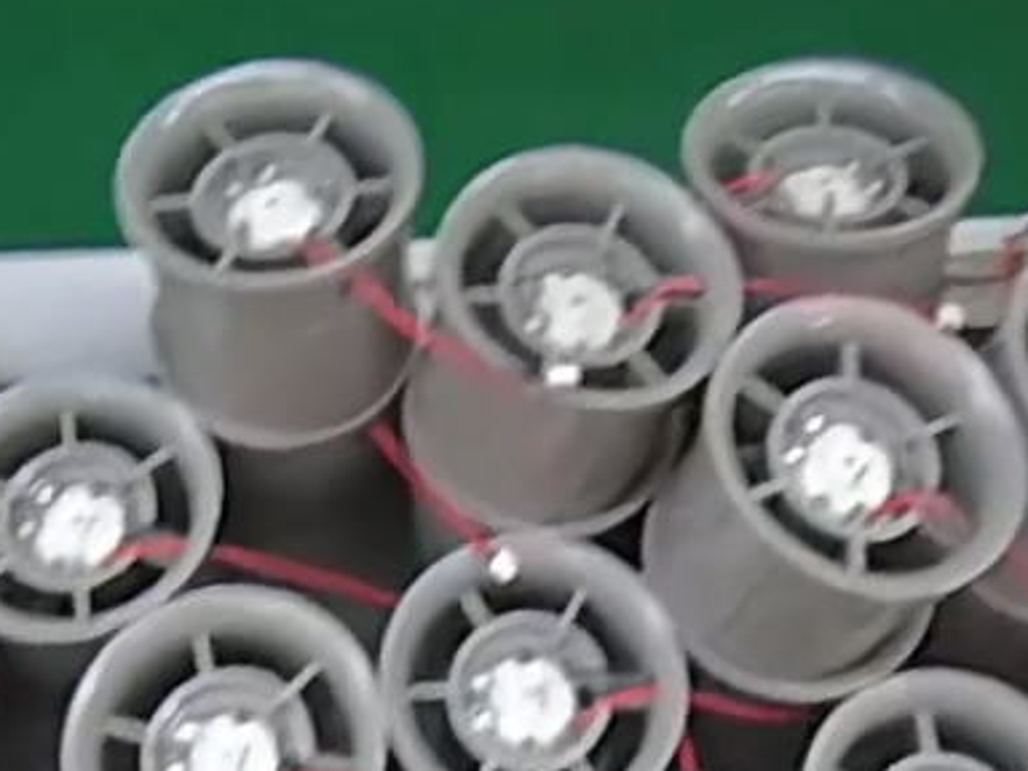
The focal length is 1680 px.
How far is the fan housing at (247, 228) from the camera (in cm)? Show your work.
Edges: (266, 59), (269, 447)
Physical size ≈ 7.6 cm
Apparent size = √((269 - 266)² + (447 - 59)²) = 388 px
Depth = focal length · physical size / apparent size = 1680 · 7.6 / 388 = 32.9 cm
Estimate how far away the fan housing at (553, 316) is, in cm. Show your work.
Edges: (573, 146), (573, 533)
Physical size ≈ 7.5 cm
Apparent size = 533 - 146 = 387 px
Depth = focal length · physical size / apparent size = 1680 · 7.5 / 387 = 32.6 cm
